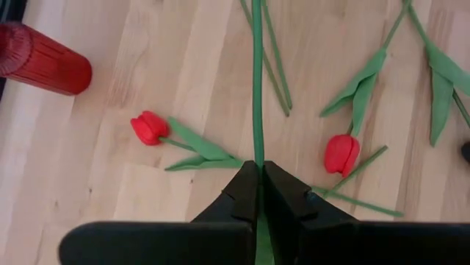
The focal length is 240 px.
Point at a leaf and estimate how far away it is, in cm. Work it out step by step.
Position in the image: (374, 65)
Endpoints: (328, 114), (386, 52)
Size in pixels = √((386 − 328)² + (114 − 52)²) = 85 px
Physical size ≈ 9.4 cm
Distance = focal length × physical size / size in pixels = 240 × 9.4 / 85 = 26.5 cm
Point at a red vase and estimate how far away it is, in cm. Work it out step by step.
Position in the image: (40, 62)
Endpoints: (35, 85), (49, 38)
Size in pixels = √((49 − 35)² + (85 − 38)²) = 49 px
Physical size ≈ 5.4 cm
Distance = focal length × physical size / size in pixels = 240 × 5.4 / 49 = 26.4 cm
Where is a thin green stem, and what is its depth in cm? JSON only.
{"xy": [266, 14], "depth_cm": 29.9}
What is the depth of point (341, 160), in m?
0.249
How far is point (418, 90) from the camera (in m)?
0.272
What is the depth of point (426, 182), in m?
0.264
